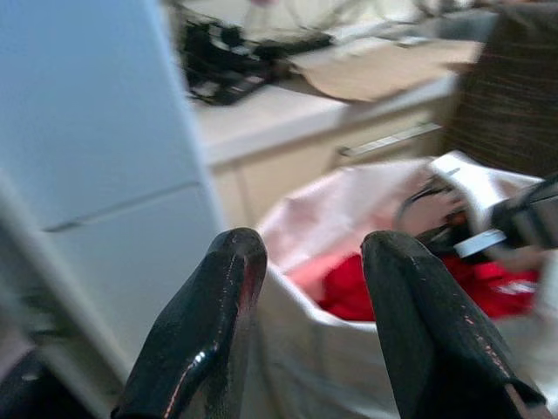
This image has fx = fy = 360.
the camera and point (x=24, y=241) more than 120 millimeters apart? (yes/no)
Yes

Check: point (x=412, y=243) nearer than 40 millimeters to camera? (yes/no)
No

Tell me the distance from the viewpoint to point (x=71, y=250). Use mm.
275 millimeters

Work out how far point (x=341, y=217) is from the camera's viewpoint. Use mm.
549 millimeters

Okay, how far behind point (x=82, y=69) does point (x=294, y=71) sit in mm?
518 millimeters

Could you estimate how far point (x=315, y=16) is from the camera in mm?
909 millimeters

